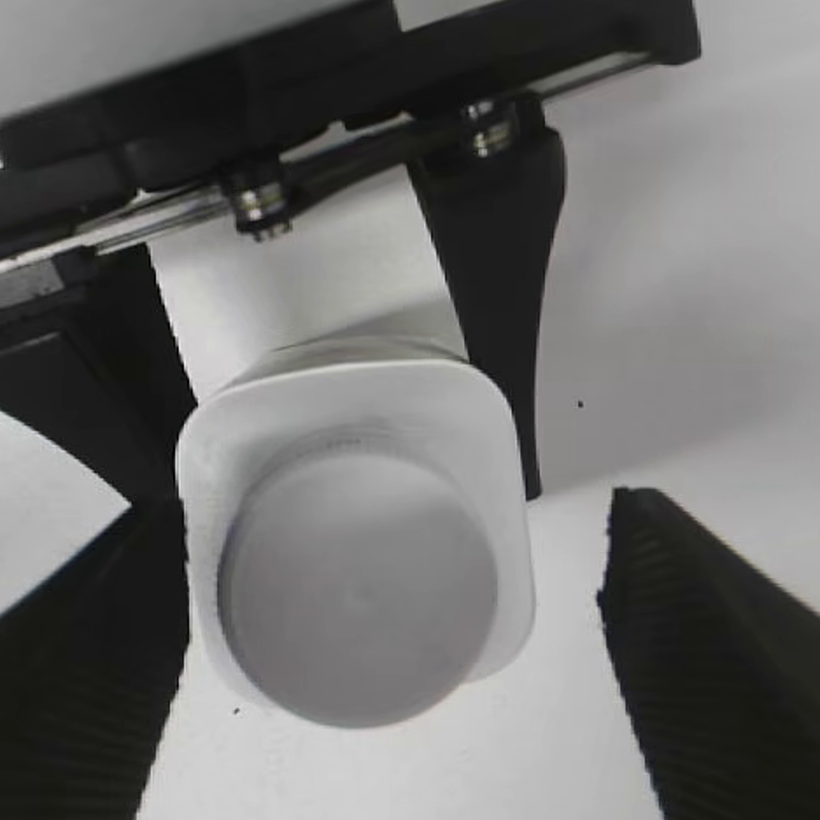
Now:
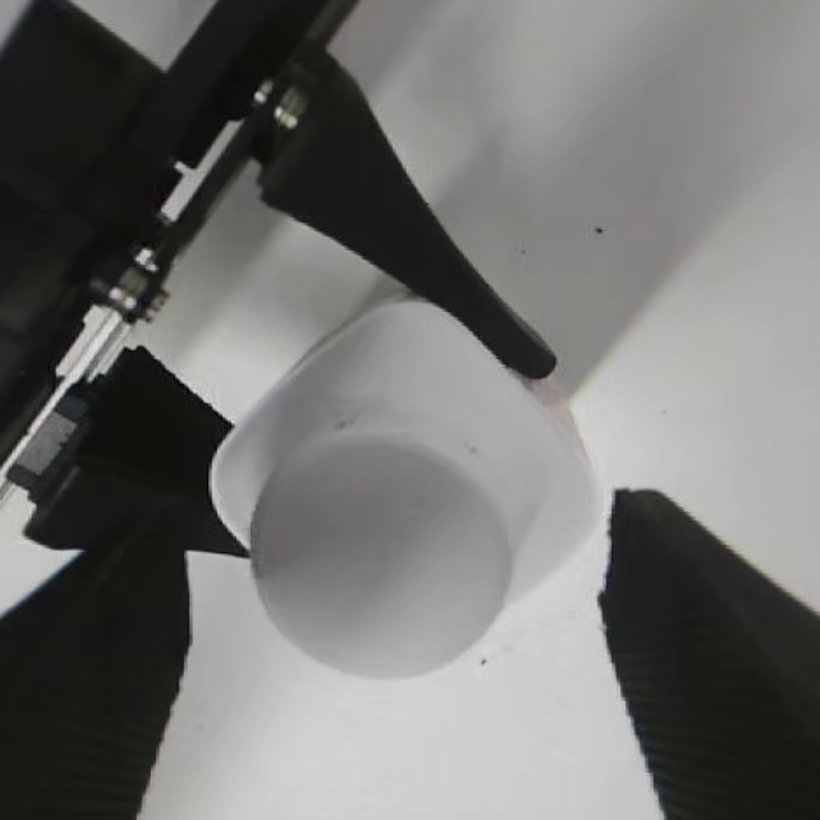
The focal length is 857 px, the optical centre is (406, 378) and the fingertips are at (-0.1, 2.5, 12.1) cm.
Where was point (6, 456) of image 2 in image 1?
out of view
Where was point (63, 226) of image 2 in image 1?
[252, 118]
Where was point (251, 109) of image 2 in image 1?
[461, 118]
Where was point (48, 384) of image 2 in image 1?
[65, 229]
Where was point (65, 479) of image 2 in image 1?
[36, 336]
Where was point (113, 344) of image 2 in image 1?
[148, 233]
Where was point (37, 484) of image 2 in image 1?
out of view
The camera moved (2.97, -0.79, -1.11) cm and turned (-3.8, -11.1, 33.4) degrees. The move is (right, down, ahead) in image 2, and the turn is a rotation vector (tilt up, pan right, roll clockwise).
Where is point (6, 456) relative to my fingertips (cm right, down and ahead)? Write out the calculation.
In image 1: out of view, so can't triangulate
Depth: about 15.4 cm
Right of the camera = (x - centre x) * depth / focal length = (6 - 406) * 15.4 / 857 = -7.2 cm
Down from the camera = (y - centre y) * depth / focal length = (456 - 378) * 15.4 / 857 = 1.4 cm
From the fingertips = (right, down, depth) - fingertips = (-7.2, 1.4, 15.4) - (-0.1, 2.5, 12.1) = (-7.1, -1.1, 3.3) cm
Is that point where the fingertips would close? no
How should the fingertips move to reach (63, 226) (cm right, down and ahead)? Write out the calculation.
In image 1: (252, 118)
Lens distortion: small
Corrected for the turn = (252, 118) rotated by (3.8, 11.1, -33.4) degrees = (278, 147)
Shift in x = 278 - 63 = 215 px
Pixels from centre = 278 - 406 = -128 px
Depth = (focal length * move right - pixels from centre * move ahead) / shift = (857 * 2.97 - (-128) * (-1.11)) / 215 = (2545.29 - 142.08) / 215 = 2403.21 / 215 = 11.2 cm
Right of the camera = (x - centre x) * depth / focal length = (63 - 406) * 11.2 / 857 = -4.5 cm
Down from the camera = (y - centre y) * depth / focal length = (226 - 378) * 11.2 / 857 = -2.0 cm
From the fingertips = (right, down, depth) - fingertips = (-4.5, -2.0, 11.2) - (-0.1, 2.5, 12.1) = (-4.4, -4.5, -0.9) cm
Is that point where the fingertips would close? no
